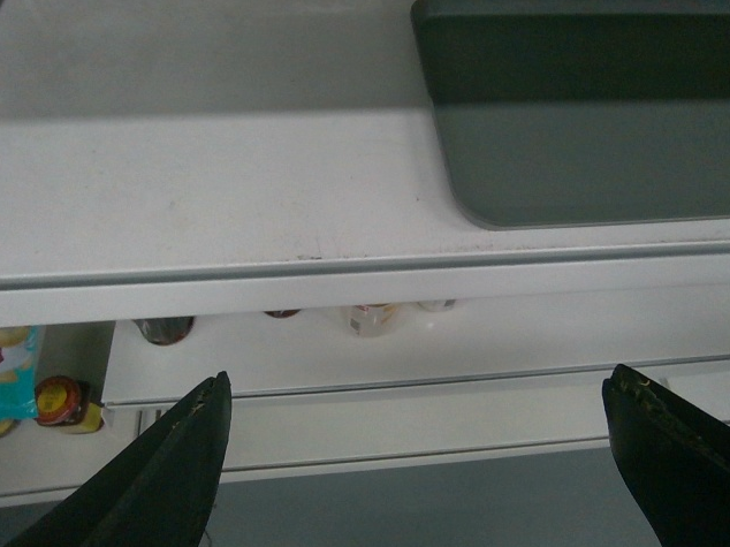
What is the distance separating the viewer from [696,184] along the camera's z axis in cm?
32.3

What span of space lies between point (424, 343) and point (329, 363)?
4.54 inches

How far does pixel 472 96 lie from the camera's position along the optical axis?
36.5cm

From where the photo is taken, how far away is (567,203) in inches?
12.22

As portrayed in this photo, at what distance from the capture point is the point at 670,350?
561 mm

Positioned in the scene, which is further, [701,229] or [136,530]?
[701,229]

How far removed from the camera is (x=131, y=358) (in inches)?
21.38

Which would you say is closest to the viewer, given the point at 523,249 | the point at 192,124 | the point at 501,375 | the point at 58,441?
the point at 523,249

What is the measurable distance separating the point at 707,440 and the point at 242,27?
17.69 inches

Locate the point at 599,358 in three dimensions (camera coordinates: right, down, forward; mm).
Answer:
(284, 103, 554)

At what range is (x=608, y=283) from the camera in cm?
31.4

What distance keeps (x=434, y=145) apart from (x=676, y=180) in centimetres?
17.2

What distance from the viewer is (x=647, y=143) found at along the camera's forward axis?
344mm

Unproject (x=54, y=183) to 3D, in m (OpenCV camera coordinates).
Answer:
(-0.208, -0.060, 0.317)

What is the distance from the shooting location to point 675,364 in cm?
55.4

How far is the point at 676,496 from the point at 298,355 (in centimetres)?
49.4

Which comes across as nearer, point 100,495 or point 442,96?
point 100,495

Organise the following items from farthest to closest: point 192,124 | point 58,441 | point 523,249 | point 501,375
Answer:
point 58,441 → point 501,375 → point 192,124 → point 523,249

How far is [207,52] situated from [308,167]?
6.20 inches

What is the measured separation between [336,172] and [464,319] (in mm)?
315

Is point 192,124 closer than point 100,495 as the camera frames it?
No

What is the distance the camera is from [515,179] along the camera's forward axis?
1.048 ft

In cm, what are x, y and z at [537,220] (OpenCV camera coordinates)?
(11.2, -3.4, 30.1)
